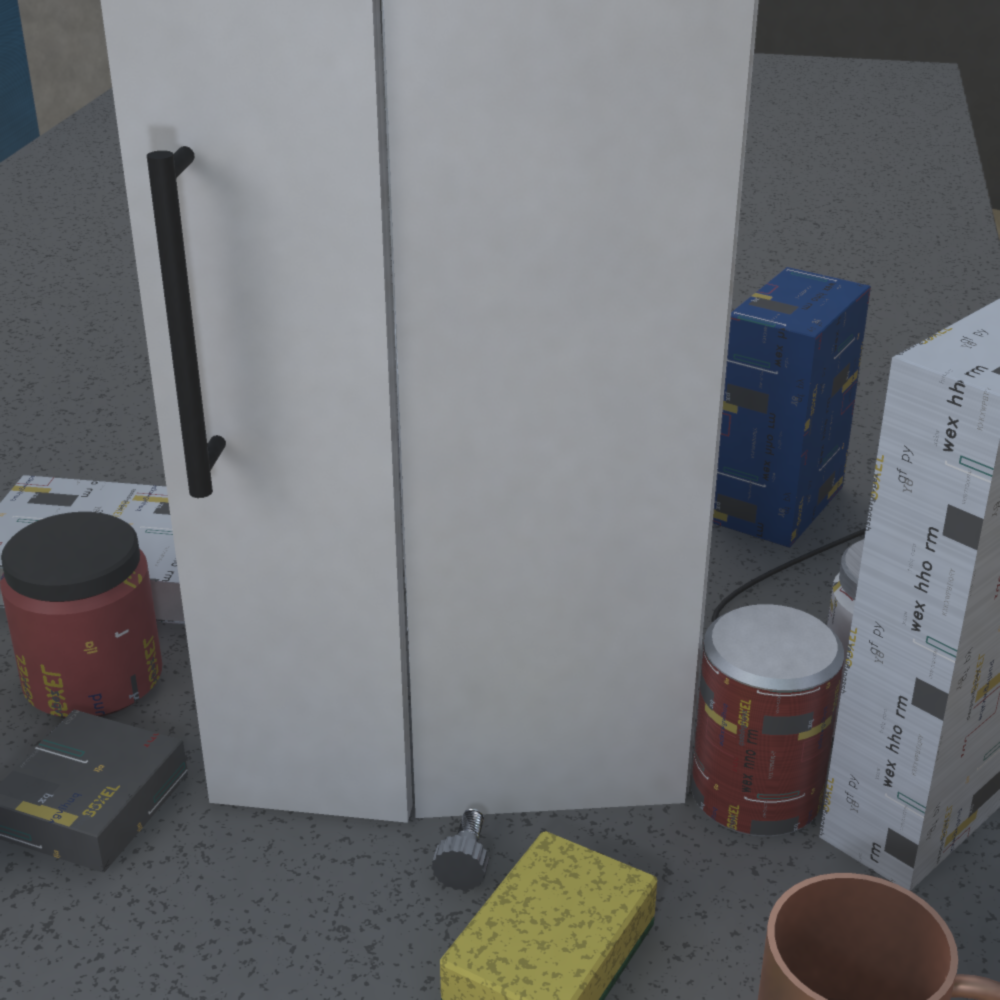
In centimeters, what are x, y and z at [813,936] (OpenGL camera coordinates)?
(14.7, -20.5, -69.8)

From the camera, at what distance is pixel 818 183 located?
1727 mm

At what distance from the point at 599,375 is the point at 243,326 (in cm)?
16.6

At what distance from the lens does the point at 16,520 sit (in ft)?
3.404

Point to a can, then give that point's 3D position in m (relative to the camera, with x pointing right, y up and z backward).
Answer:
[765,719], at (0.138, -0.114, -0.774)

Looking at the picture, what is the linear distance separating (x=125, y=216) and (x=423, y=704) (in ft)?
3.321

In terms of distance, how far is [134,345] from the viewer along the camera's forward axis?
135.6 cm

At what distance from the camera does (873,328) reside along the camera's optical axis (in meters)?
1.387

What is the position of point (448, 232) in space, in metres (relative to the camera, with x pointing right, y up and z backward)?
(-0.023, 0.118, -0.656)

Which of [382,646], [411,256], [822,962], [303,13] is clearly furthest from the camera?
[382,646]

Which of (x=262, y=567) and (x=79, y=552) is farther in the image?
(x=79, y=552)

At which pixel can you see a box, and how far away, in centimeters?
(788,403), 101.6 centimeters

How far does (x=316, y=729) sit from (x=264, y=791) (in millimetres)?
59

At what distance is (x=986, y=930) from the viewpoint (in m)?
0.764

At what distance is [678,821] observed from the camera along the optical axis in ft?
2.729

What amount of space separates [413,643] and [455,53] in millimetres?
303

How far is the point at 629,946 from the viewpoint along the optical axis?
0.738m

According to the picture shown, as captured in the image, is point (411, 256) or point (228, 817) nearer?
point (411, 256)

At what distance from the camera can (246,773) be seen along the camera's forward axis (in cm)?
82.4
